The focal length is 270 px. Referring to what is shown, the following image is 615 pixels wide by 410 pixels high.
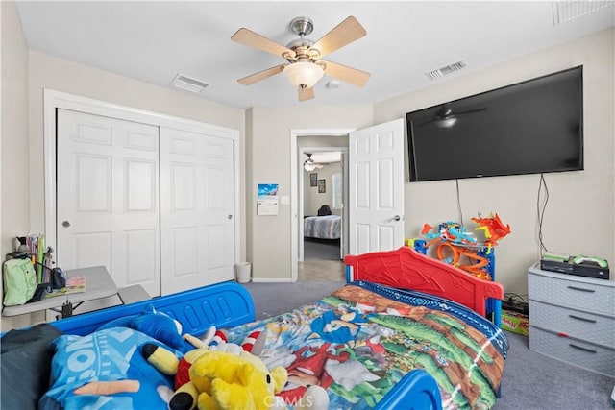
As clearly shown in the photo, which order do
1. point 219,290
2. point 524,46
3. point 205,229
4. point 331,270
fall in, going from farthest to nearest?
point 331,270 > point 205,229 > point 524,46 > point 219,290

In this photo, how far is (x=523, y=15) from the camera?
197cm

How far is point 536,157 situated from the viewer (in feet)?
7.66

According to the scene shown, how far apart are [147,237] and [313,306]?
2365 millimetres

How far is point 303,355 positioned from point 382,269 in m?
1.06

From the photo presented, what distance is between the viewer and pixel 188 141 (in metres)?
3.42

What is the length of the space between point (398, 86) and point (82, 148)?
3.41 meters

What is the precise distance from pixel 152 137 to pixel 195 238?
1.31 metres

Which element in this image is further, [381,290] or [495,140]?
[495,140]

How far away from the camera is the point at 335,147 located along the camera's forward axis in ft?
15.9

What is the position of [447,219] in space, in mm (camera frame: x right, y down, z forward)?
(1543, 159, 2998)

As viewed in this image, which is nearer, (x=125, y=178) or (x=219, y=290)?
(x=219, y=290)

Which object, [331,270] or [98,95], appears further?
[331,270]

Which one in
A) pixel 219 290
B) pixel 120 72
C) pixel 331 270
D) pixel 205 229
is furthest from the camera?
pixel 331 270

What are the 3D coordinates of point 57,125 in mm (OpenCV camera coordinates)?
(-2340, -746, 2539)

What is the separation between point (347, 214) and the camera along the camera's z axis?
15.8 ft

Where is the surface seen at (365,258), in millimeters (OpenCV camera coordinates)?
(460, 426, 2148)

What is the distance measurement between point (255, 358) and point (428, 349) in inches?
29.8

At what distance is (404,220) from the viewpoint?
10.7 ft

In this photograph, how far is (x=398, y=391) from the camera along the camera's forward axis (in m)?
0.73

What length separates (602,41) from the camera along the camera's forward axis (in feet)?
6.92

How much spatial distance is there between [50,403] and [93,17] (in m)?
2.47

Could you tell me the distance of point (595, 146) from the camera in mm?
2117
